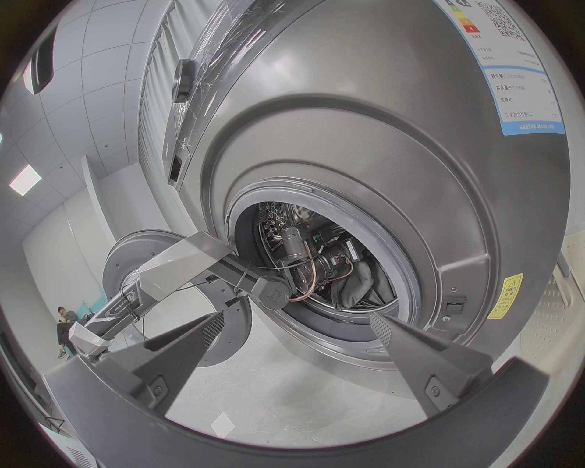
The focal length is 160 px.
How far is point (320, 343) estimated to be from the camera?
31.3cm

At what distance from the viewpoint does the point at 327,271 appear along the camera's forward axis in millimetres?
264

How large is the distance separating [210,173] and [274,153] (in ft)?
0.43

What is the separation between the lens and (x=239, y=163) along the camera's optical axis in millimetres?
169

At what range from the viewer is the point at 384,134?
0.253 feet

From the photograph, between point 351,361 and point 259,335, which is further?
point 259,335

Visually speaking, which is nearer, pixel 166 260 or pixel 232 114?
pixel 232 114

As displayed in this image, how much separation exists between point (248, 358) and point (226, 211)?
749mm

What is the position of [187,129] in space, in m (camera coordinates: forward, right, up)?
(0.172, -0.148, 0.146)

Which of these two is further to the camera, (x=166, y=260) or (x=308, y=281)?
(x=308, y=281)

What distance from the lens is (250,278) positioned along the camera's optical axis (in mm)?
241

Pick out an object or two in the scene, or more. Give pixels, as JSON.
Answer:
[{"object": "clothes", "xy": [359, 283]}]

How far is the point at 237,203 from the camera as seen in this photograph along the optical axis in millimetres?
206

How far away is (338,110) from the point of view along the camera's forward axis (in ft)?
0.27

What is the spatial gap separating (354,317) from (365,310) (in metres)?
0.03

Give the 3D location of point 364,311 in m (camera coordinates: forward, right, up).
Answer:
(0.285, 0.146, -0.158)

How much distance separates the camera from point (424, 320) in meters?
0.12

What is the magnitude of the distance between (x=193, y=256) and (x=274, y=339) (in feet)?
2.26
